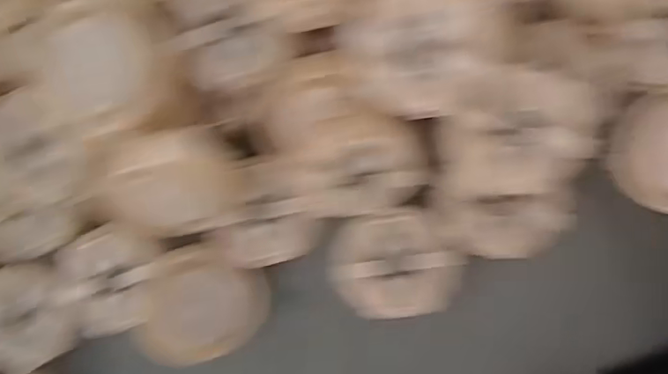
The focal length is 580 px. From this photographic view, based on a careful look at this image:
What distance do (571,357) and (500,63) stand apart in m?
0.190

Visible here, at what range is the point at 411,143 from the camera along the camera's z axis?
0.285m

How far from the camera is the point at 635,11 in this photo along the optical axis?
0.282 meters

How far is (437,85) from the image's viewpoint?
26.4 cm

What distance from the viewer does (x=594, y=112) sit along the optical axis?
27.9cm

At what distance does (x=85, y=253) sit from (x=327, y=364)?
0.501ft

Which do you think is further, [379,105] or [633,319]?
[633,319]

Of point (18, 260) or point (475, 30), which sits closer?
point (475, 30)

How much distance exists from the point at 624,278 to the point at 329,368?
184mm

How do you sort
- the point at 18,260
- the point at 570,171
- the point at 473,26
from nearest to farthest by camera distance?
the point at 473,26
the point at 570,171
the point at 18,260

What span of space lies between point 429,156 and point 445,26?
0.218 feet

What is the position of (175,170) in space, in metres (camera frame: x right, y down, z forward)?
(-0.081, -0.009, 0.294)

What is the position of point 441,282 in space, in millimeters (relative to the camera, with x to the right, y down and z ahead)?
(58, 51, 310)

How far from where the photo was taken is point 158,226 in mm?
311

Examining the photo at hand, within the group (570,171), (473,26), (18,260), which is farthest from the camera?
(18,260)

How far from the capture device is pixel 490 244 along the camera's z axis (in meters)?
0.306

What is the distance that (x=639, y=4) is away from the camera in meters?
0.279

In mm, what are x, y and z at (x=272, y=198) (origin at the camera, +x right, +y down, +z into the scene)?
(-33, 6, 313)

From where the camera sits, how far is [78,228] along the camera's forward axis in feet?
1.034

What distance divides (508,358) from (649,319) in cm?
8.7

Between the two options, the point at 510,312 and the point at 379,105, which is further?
the point at 510,312

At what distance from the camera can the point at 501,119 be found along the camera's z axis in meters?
0.271

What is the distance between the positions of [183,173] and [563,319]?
0.238 m
